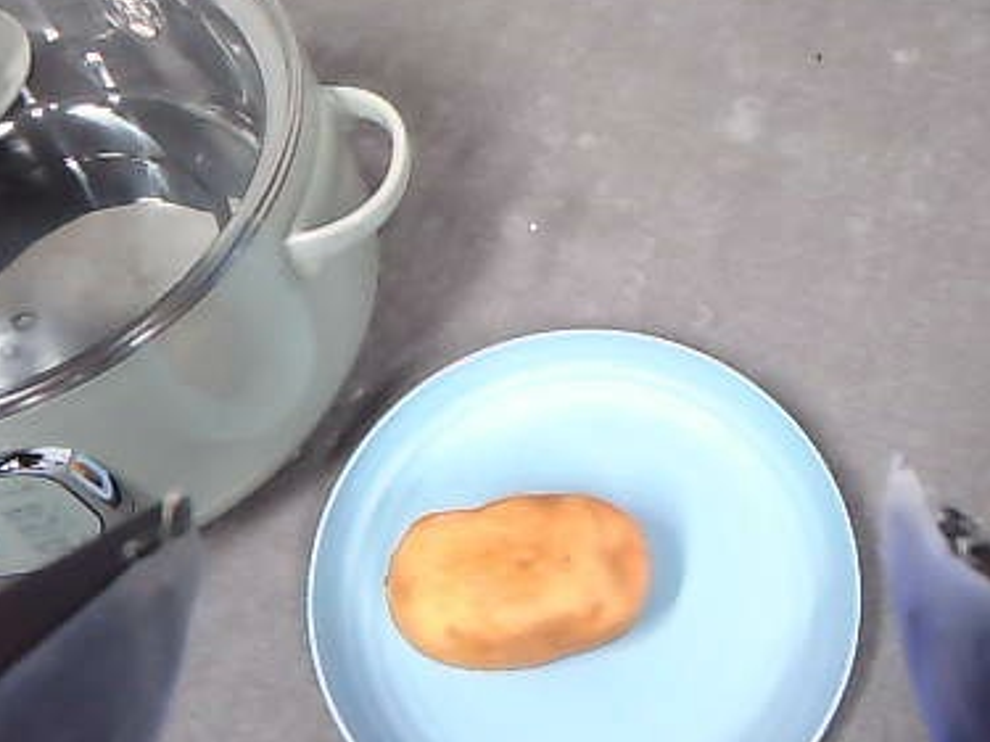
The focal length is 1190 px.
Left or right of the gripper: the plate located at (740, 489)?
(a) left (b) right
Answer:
(b) right
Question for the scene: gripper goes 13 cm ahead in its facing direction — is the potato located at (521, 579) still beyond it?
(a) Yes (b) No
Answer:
(a) Yes
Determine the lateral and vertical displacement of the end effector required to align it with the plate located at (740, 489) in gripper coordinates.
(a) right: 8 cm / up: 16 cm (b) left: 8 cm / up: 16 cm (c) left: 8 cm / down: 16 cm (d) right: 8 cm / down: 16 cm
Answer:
(d) right: 8 cm / down: 16 cm
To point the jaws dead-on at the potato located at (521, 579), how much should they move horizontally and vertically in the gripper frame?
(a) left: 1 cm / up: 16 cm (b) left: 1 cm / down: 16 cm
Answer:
(b) left: 1 cm / down: 16 cm
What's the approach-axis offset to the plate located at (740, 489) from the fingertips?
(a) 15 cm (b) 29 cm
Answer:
(b) 29 cm
